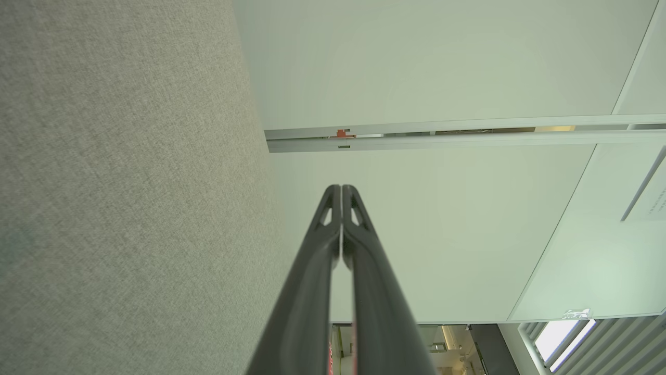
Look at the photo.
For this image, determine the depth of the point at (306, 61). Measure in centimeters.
64.2 centimeters
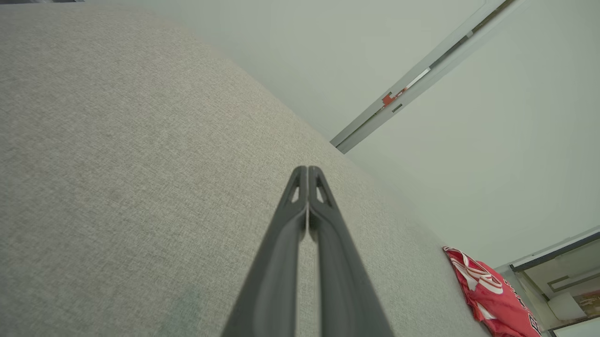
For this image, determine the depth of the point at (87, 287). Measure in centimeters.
12.4 centimeters
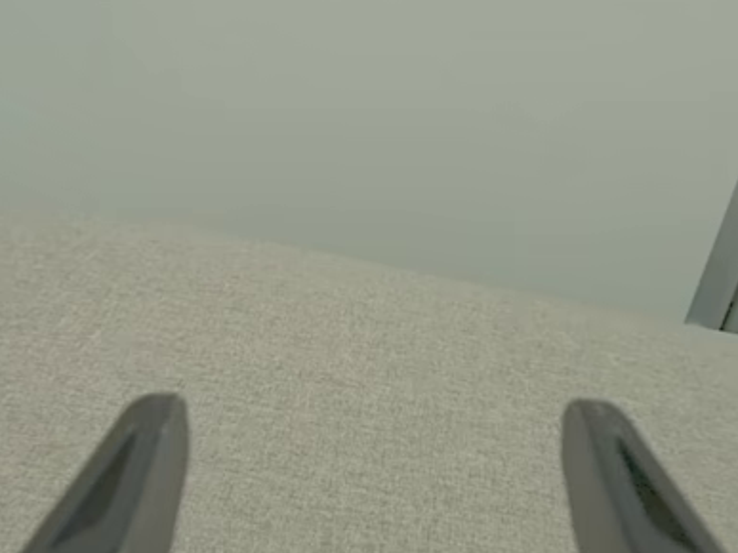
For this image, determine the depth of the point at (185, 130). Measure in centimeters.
79.2 centimeters
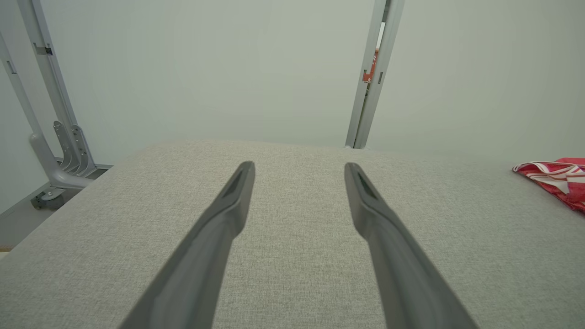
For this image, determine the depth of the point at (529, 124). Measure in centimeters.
76.0 centimeters
